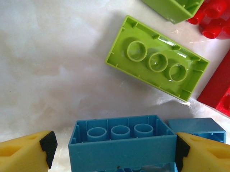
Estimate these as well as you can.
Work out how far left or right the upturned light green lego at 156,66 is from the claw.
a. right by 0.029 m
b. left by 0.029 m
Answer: a
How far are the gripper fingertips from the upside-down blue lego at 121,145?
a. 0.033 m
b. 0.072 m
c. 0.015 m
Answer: c
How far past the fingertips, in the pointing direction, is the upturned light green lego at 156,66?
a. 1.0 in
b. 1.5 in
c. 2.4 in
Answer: a
